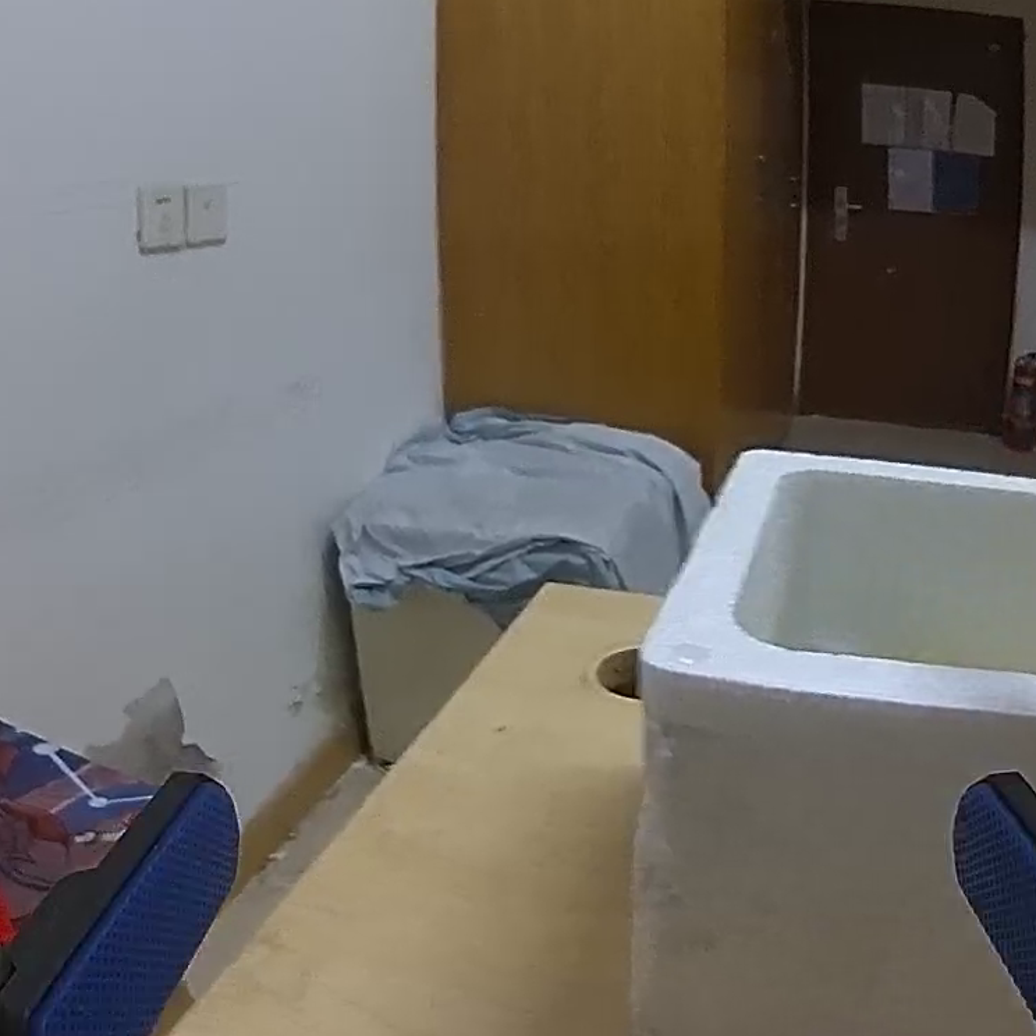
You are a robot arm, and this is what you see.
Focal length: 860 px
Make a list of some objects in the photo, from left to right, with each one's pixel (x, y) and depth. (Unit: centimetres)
light blue cloth: [489, 507], 144.5 cm
printed white paper: [883, 107], 348.8 cm
printed white paper: [909, 170], 356.1 cm
printed white paper: [932, 112], 342.3 cm
printed white paper: [974, 124], 338.5 cm

